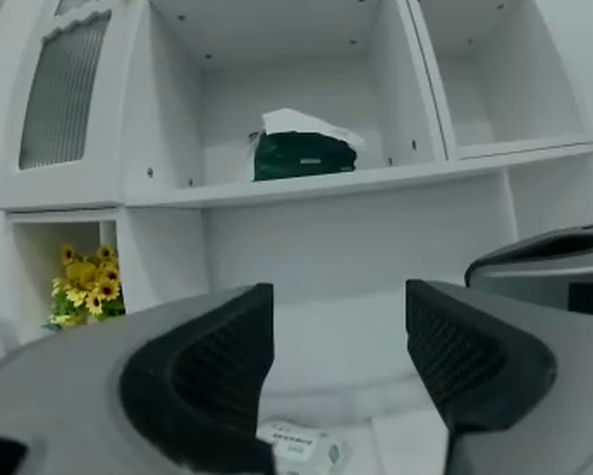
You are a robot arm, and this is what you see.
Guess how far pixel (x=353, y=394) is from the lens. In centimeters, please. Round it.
56 cm.
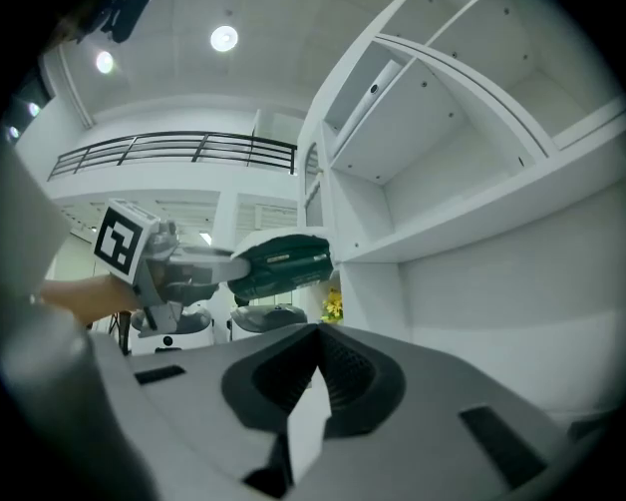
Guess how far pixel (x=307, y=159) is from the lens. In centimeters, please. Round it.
70 cm.
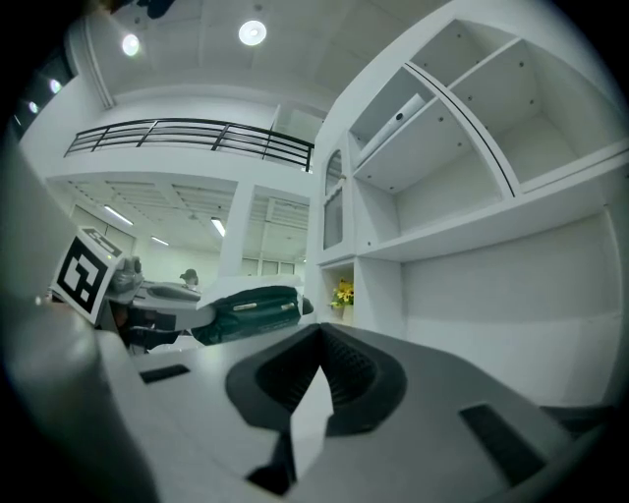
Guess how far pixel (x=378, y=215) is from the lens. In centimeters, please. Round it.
55 cm.
